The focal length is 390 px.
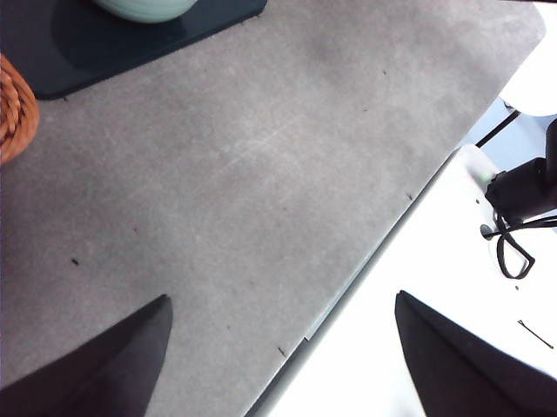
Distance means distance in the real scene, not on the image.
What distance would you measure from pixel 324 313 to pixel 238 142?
0.165 metres

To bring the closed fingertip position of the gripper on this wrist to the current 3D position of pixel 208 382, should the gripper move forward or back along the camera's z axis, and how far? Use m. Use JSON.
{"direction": "forward", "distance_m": 0.148}

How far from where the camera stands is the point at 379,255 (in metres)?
0.380

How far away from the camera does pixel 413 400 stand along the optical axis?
0.340 metres

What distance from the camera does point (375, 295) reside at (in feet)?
1.179

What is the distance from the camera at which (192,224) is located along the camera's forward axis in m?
0.304

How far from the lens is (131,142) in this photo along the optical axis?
0.305 metres

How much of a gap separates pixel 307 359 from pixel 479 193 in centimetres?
30.3

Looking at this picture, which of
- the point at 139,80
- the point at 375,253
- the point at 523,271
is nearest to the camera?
the point at 139,80

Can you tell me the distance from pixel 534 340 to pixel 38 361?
47.1cm

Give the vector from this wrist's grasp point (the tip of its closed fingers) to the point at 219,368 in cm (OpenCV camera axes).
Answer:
(-4.7, 8.3, 15.5)

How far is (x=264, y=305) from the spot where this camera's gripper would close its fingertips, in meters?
0.192

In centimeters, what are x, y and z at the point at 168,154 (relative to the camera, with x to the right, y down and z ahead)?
(-9.3, -4.4, 31.5)

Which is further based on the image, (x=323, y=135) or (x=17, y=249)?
(x=323, y=135)

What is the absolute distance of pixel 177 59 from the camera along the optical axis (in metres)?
0.350

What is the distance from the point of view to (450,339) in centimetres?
9.0

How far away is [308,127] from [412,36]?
0.258 metres

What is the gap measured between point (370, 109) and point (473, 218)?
0.173 m

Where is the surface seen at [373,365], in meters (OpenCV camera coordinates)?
(0.074, 0.132, 0.333)

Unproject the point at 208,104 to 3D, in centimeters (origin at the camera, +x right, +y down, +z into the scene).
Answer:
(-6.7, -9.2, 34.9)

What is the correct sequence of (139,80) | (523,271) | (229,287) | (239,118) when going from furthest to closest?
(523,271), (239,118), (139,80), (229,287)

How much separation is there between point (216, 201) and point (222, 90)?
11.0 cm

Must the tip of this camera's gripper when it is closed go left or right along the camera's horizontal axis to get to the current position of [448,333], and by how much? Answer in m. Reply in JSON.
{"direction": "right", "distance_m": 0.037}

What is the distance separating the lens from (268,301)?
31.2 cm

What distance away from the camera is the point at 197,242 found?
0.990 feet

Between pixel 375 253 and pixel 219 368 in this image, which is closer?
pixel 219 368
